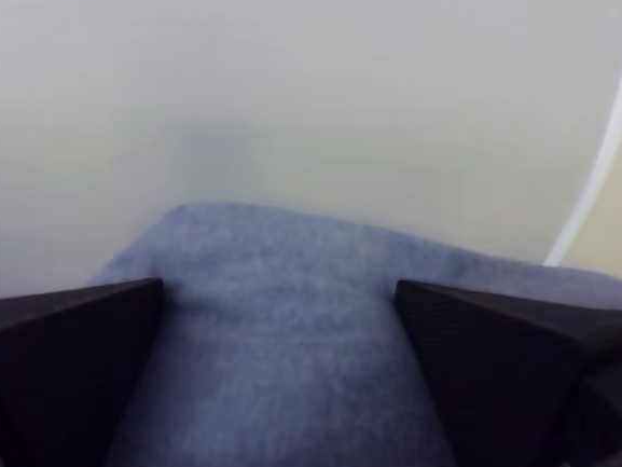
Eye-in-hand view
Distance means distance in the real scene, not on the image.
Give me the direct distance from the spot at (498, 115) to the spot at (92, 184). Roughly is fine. Roughly 38 centimeters in a straight line.
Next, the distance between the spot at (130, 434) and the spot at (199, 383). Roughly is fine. I get 2 centimeters.
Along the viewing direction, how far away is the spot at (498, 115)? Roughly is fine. Roughly 32 centimeters from the viewpoint.
